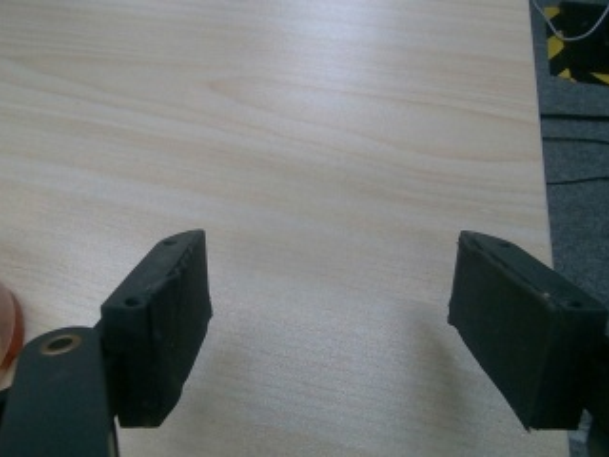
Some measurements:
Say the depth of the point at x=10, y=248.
The depth is 133 mm.
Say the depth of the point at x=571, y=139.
The depth is 1052 mm.
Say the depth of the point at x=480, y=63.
The depth is 176 mm.
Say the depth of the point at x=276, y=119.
The depth is 161 mm.
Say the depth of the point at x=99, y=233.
The depth is 136 mm.
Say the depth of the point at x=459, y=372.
The depth is 115 mm.
